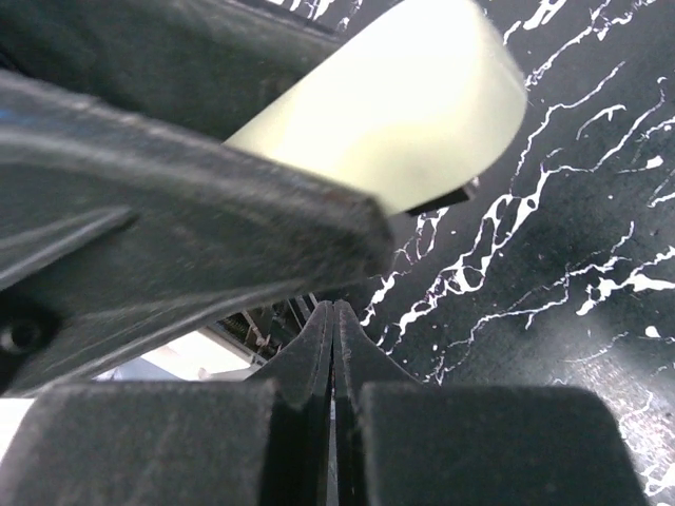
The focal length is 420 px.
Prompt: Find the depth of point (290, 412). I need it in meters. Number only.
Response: 0.041

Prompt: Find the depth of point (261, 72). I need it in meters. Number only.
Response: 0.076

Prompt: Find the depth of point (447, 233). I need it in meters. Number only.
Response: 0.306

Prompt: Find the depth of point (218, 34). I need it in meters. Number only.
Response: 0.072

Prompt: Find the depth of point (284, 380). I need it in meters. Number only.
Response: 0.080

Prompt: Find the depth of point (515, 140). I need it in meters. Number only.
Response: 0.275

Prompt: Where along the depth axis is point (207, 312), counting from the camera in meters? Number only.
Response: 0.068

